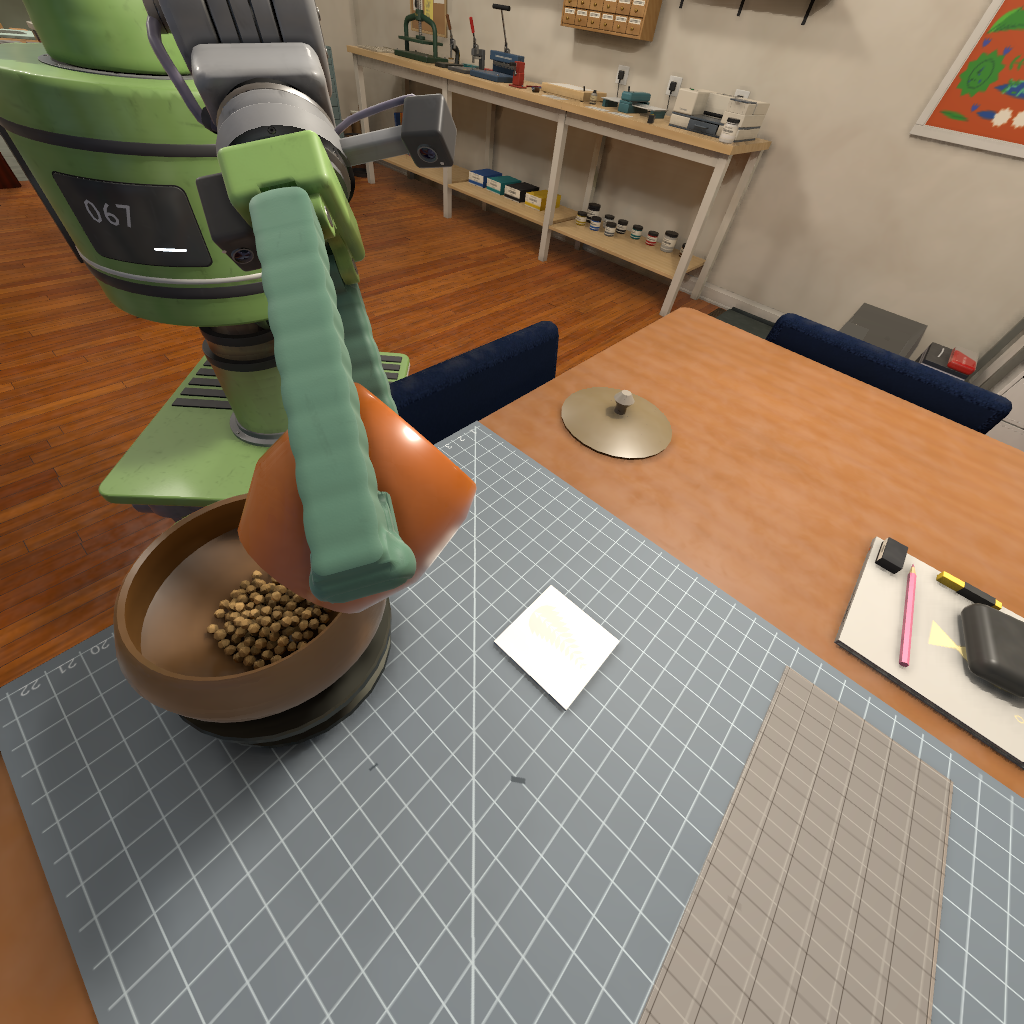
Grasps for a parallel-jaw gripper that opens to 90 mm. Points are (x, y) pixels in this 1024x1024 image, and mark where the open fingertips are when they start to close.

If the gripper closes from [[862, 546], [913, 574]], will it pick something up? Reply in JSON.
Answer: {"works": true}

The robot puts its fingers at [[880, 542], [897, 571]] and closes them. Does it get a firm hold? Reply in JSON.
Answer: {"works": false, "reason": "too_narrow"}

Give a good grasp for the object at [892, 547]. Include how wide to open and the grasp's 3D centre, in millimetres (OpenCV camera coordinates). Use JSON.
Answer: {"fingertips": [[870, 546], [907, 567]], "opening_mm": 47, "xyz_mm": [508, 60, 562]}

